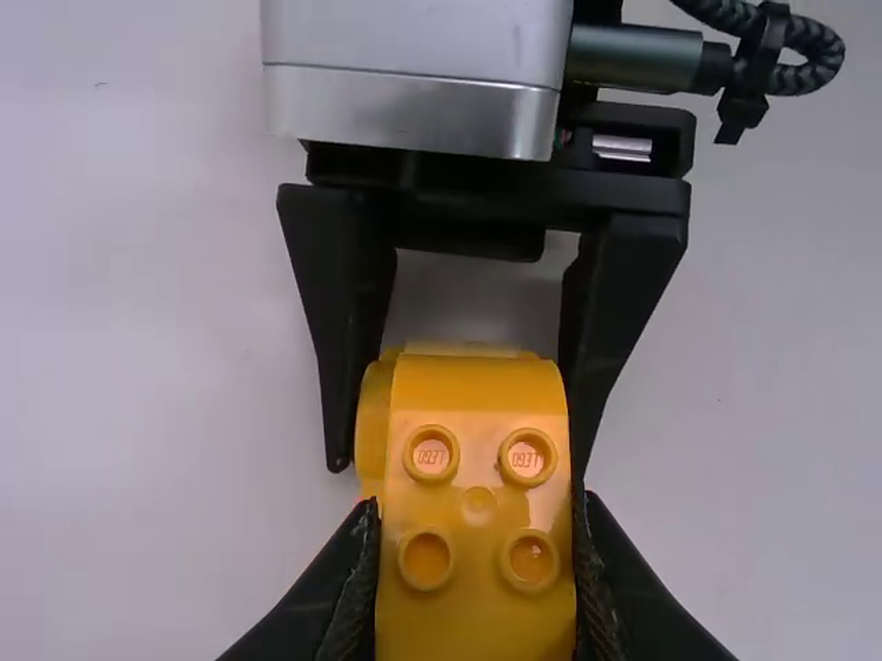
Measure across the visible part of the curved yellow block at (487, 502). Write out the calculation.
Actual size ≈ 3.3 cm
Endpoints: (378, 507), (571, 499)
Size in pixels = √((571 - 378)² + (507 - 499)²) = 193 px
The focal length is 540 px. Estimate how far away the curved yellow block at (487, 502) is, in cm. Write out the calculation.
Depth = focal length · actual size / size in pixels = 540 · 3.3 / 193 = 9.2 cm
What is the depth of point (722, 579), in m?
0.159
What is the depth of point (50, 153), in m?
0.224
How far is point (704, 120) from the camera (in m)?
0.243
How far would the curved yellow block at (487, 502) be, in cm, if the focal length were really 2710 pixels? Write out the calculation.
Depth = focal length · actual size / size in pixels = 2710 · 3.3 / 193 = 46.3 cm
